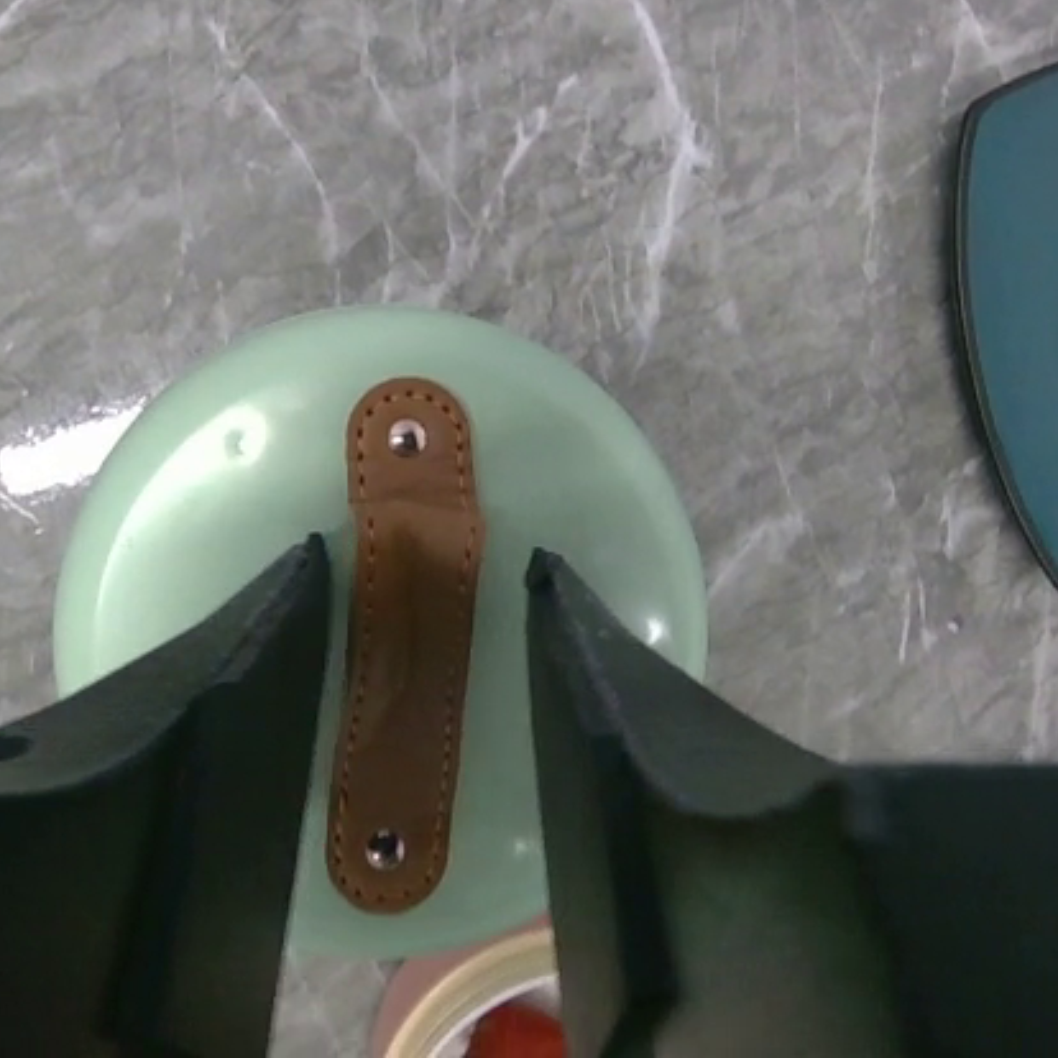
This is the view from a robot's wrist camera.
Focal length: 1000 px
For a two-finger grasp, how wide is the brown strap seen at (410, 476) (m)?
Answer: 0.018 metres
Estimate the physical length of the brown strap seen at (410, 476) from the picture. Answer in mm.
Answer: 84 millimetres
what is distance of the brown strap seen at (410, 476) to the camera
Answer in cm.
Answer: 15.6 centimetres
